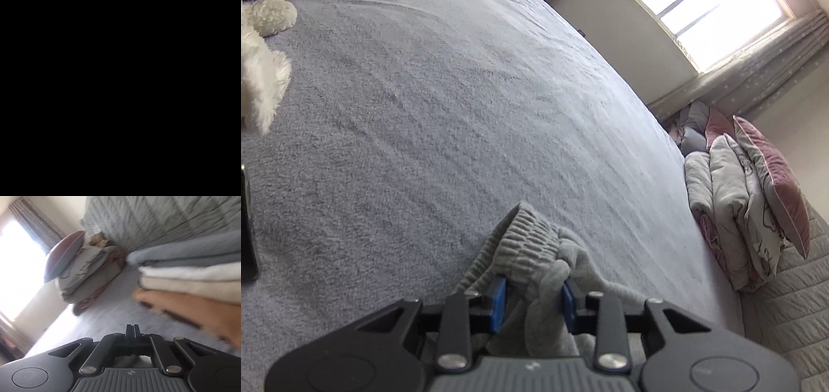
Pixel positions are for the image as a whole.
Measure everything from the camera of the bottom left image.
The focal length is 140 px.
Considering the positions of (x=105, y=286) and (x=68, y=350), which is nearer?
(x=68, y=350)

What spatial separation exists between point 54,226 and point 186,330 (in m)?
2.68

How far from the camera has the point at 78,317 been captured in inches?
36.16

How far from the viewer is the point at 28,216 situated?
1.93 meters

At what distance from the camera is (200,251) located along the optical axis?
190mm

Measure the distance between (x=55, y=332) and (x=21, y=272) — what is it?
1.95 m

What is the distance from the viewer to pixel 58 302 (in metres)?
2.50

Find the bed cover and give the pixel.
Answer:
(114,308)

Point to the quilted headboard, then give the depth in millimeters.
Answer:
(172,203), 398 millimeters

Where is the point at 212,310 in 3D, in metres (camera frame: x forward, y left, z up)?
(0.175, -0.131, -0.024)

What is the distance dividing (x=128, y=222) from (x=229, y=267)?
66.9cm

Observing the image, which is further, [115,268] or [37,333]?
[37,333]

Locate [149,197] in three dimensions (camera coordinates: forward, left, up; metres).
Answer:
(0.462, -0.107, 0.376)

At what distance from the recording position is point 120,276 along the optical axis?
913mm

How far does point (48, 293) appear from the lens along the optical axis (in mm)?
2417

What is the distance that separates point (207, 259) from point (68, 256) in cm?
82.9

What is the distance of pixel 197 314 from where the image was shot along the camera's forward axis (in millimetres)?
201

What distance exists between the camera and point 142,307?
0.46 metres

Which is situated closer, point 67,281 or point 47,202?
point 67,281
